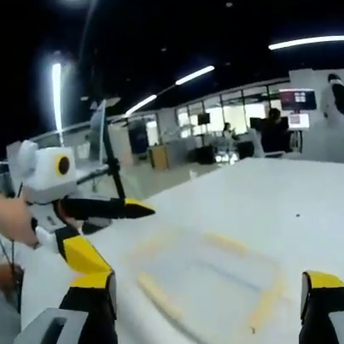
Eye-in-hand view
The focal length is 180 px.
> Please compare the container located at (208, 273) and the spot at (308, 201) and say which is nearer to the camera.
The container located at (208, 273)
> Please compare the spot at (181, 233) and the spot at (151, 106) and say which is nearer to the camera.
The spot at (181, 233)
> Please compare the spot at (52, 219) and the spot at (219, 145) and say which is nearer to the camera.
The spot at (52, 219)
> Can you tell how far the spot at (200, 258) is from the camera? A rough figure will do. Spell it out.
Twenty-eight centimetres
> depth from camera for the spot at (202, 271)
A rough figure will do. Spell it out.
Twenty-five centimetres
